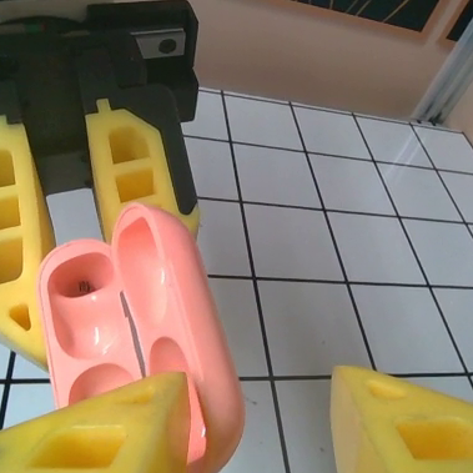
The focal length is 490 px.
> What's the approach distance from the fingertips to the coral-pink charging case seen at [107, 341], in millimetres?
21 mm
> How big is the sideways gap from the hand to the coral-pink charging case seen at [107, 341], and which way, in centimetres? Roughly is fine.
left: 3 cm
